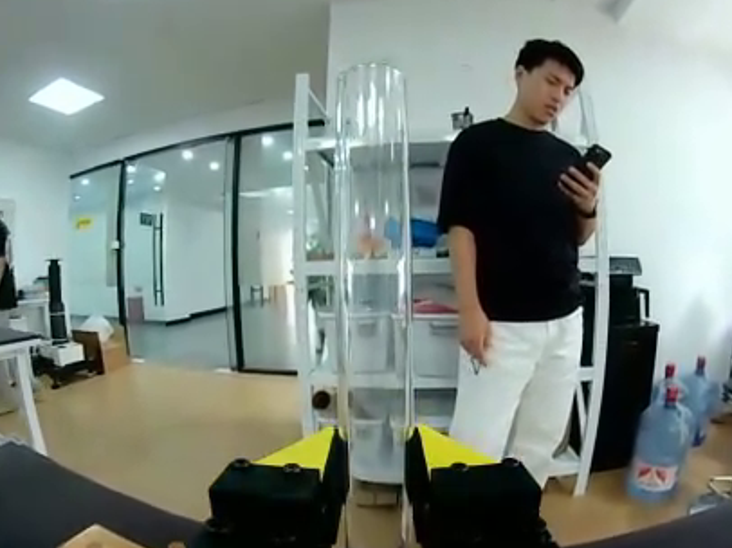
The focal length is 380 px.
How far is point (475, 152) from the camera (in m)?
0.969
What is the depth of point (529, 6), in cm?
161.1
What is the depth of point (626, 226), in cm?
166.6
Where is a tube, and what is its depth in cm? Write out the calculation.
Location: (372, 197)
Opposite edges: (339, 363), (410, 361)
Apparent span = sqrt((410 - 339)^2 + (363 - 361)^2) = 71 px
True span ≈ 1.9 cm
Distance = focal length * true span / apparent span = 380 * 1.9 / 71 = 10.2 cm
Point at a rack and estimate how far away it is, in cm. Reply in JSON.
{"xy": [312, 146], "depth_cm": 133.1}
